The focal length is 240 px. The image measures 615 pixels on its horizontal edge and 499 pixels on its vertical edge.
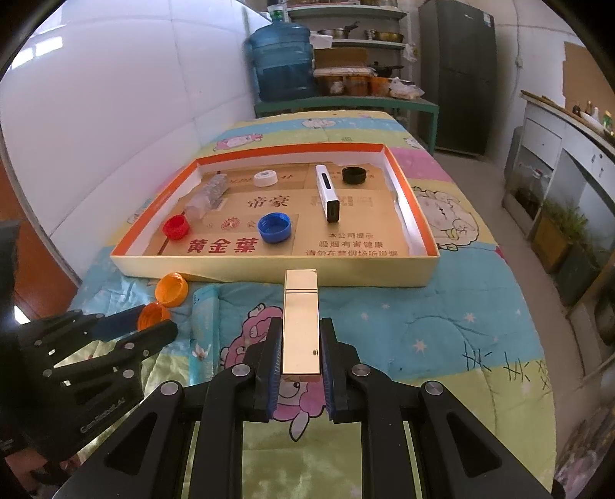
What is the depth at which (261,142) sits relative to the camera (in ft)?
1.478

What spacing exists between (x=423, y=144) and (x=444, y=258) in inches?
82.24

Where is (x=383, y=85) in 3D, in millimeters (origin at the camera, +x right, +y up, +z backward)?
(356, 787, -789)

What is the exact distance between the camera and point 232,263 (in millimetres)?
169

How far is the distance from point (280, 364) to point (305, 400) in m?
0.050

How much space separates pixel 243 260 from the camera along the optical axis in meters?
0.165

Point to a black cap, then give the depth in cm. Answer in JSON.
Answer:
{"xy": [354, 174], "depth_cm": 28.2}

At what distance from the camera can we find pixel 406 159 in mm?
336

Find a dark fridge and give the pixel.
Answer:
(457, 73)

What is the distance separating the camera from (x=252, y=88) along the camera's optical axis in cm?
81.1

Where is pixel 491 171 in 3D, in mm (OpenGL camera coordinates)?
(1580, 764, -1406)

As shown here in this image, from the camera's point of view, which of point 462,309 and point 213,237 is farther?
point 213,237

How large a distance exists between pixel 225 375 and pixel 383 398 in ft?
0.170

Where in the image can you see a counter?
(568,126)

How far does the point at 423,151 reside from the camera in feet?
1.188

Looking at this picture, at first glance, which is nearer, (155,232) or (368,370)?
(368,370)

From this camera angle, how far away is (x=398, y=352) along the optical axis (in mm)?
136

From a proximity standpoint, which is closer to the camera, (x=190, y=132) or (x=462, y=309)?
(x=462, y=309)

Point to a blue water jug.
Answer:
(282,60)

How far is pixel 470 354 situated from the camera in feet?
0.408

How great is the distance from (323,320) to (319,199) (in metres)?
0.172

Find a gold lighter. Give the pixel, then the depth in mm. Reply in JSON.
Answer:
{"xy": [301, 326], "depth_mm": 113}

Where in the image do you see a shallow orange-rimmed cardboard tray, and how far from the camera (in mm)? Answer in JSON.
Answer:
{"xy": [270, 270], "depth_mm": 170}
